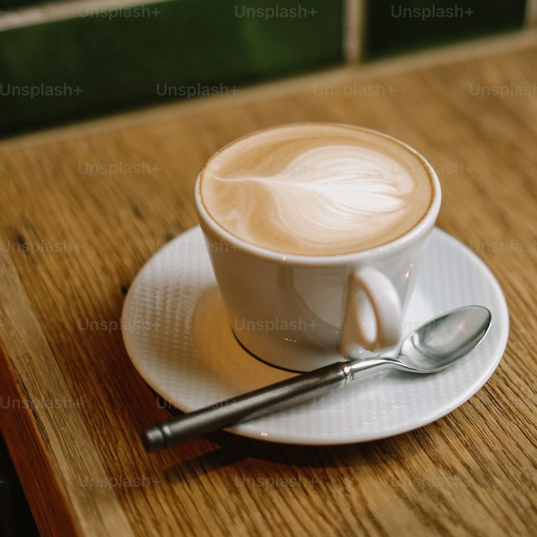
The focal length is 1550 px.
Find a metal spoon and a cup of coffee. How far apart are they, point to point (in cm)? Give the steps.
Metal spoon: pixel (320, 381), depth: about 59.2 cm
Cup of coffee: pixel (316, 239), depth: about 58.9 cm
Offset in the image plane: about 5.5 cm
Depth offset = 59.2 - 58.9 = 0.3 cm
Straight-line distance = sqrt(offset in the image plane^2 + depth offset^2) = sqrt(5.5^2 + 0.3^2) = 5.5 cm
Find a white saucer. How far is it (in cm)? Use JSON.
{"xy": [225, 367], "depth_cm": 61.4}
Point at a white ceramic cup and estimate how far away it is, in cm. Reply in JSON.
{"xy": [318, 292], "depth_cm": 58.2}
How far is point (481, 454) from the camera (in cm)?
60.2
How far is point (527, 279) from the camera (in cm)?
69.0
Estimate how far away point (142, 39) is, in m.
0.79
